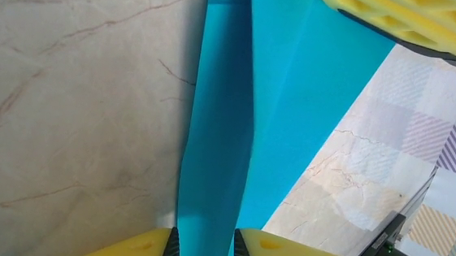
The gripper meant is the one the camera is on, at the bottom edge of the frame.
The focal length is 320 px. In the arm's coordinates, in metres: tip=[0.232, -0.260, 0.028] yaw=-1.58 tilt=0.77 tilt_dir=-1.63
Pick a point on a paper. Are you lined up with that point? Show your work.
Paper: at (216, 155)
Where the gripper would land if lowered straight down: (187, 229)
Gap right in the image: about 0.011 m
Gap up in the image: about 0.023 m
Image right, in the arm's axes = (cos(yaw), sin(yaw)) = (cos(-1.58), sin(-1.58)) = (-0.009, -1.000)
Image up, in the arm's axes = (-sin(yaw), cos(yaw)) = (1.000, -0.009)
Move = gap right * image right + gap up * image up = 0.011 * (-0.009, -1.000) + 0.023 * (1.000, -0.009) = (0.023, -0.011) m
New position = tip + move = (0.232, -0.260) + (0.023, -0.011) = (0.255, -0.271) m
Distance to move = sqrt(0.023^2 + (-0.011)^2) = 0.025 m
Lined up (within 0.02 m)? 0.025 >= 0.02, so no
